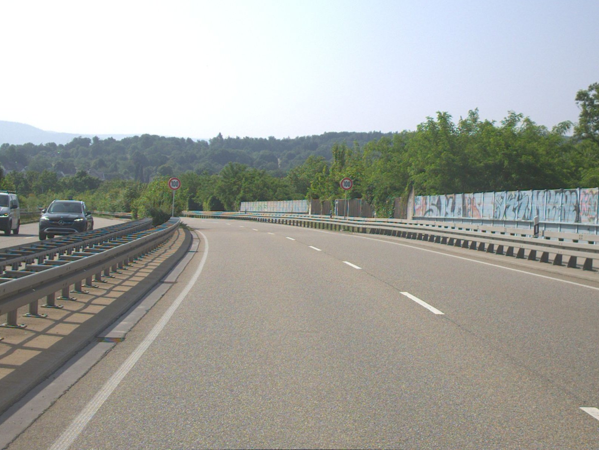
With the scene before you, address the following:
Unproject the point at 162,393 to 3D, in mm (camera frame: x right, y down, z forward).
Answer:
(-1106, 1349, 10347)

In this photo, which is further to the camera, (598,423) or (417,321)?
(417,321)

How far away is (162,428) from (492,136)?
200 feet

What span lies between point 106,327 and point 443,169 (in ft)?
165

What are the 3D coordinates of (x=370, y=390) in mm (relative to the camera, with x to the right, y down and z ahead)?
(576, 1347, 10495)

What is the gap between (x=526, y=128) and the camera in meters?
64.9

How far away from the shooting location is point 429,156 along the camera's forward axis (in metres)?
68.3

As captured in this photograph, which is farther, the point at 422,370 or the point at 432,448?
the point at 422,370

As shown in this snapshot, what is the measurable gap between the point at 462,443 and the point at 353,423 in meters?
0.96

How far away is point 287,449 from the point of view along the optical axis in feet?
26.3

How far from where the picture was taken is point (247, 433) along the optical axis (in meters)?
8.55

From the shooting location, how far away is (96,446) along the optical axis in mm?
7958

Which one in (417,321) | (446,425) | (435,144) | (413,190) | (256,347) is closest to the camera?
(446,425)

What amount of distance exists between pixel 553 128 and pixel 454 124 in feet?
34.8

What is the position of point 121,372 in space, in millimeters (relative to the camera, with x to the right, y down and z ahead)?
(-1583, 1300, 11398)

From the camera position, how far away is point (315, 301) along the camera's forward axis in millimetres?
19590

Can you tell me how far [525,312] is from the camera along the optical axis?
1812 centimetres

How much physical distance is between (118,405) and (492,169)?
5753 cm

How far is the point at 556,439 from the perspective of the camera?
847cm

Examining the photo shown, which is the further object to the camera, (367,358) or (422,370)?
(367,358)

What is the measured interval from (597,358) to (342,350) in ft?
8.53

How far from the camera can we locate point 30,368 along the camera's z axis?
1114cm

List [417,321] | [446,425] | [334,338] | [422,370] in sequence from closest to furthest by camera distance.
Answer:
[446,425], [422,370], [334,338], [417,321]
